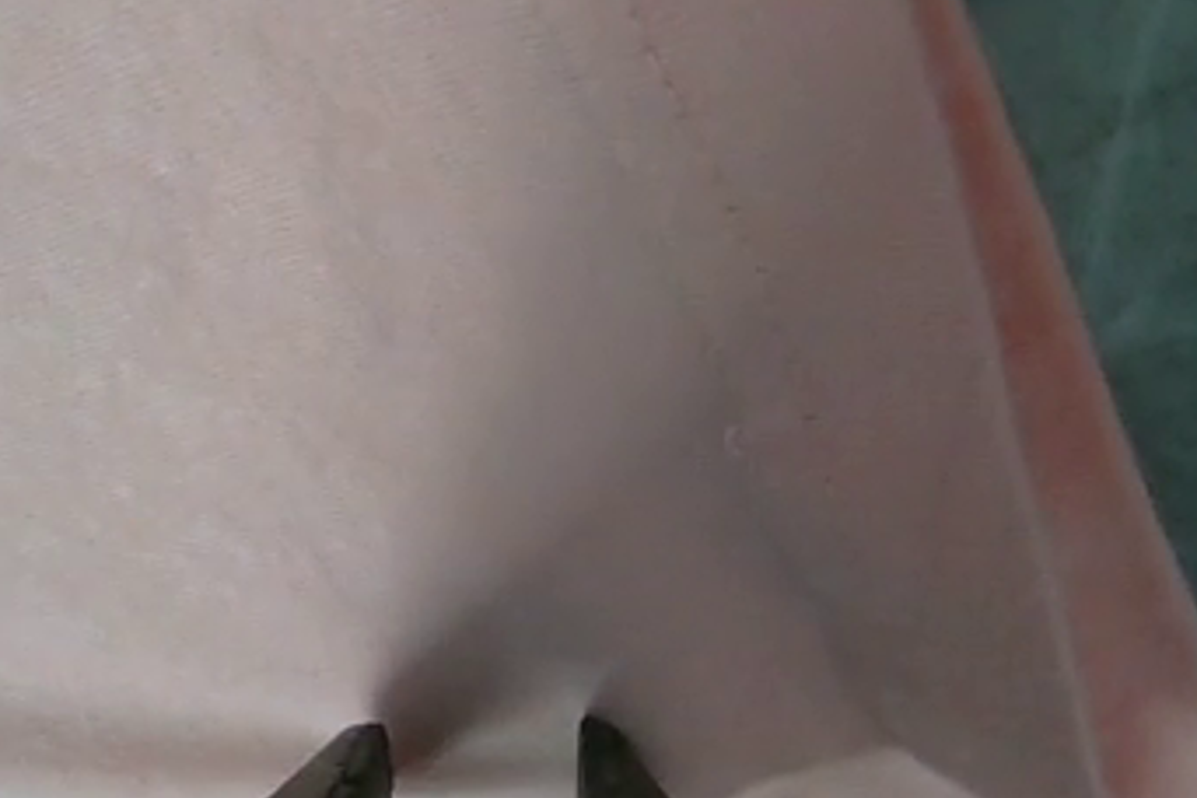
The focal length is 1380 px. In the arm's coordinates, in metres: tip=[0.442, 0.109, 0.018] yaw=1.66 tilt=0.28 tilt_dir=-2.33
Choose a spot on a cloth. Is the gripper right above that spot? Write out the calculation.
Cloth: pixel (85, 281)
Spot straight below the gripper: (484, 742)
Gap right in the image ≈ -0.035 m
Gap up in the image ≈ 0.052 m
Image right, in the arm's axes = (cos(yaw), sin(yaw)) = (cos(1.66), sin(1.66)) = (-0.089, 0.996)
Image up, in the arm's axes = (-sin(yaw), cos(yaw)) = (-0.996, -0.089)
Move = gap right × image right + gap up × image up = -0.035 × (-0.089, 0.996) + 0.052 × (-0.996, -0.089) = (-0.049, -0.039) m
New position = tip + move = (0.442, 0.109) + (-0.049, -0.039) = (0.393, 0.070) m
Length of the move = √((-0.049)² + (-0.039)²) = 0.063 m
Lined up (within 0.02 m)? 0.063 ≥ 0.02, so no
